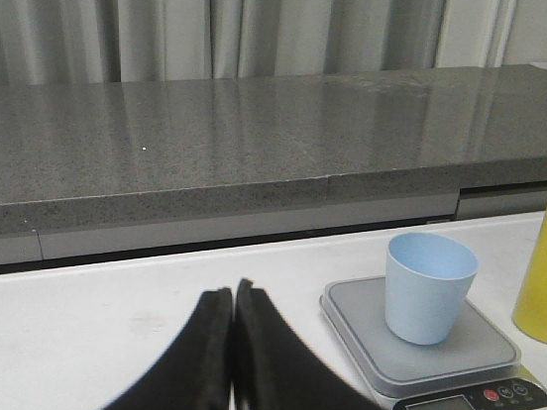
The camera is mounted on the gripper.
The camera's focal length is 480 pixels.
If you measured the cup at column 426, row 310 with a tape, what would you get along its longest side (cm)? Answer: 10.1
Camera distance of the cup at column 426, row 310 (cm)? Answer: 42.1
